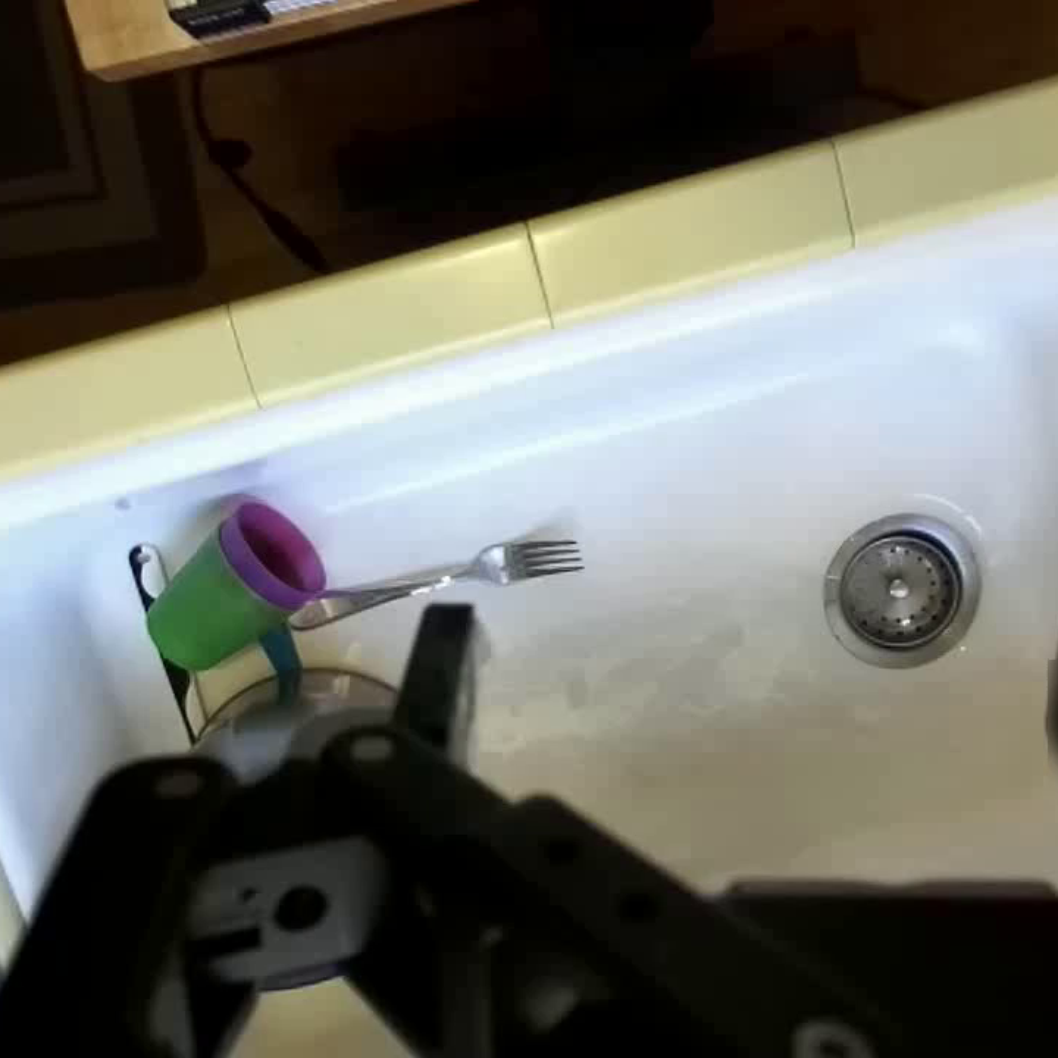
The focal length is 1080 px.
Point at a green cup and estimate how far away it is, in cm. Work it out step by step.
Position in the image: (252, 575)
Edges: (180, 665), (295, 525)
Size in the image = sqrt((295 - 180)**2 + (665 - 525)**2) = 181 px
Physical size ~ 11.5 cm
Depth = focal length * physical size / size in the image = 1080 * 11.5 / 181 = 68.6 cm
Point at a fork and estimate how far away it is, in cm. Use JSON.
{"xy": [507, 563], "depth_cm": 72.3}
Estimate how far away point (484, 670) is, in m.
0.738
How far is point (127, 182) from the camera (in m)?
1.535
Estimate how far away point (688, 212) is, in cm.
54.3
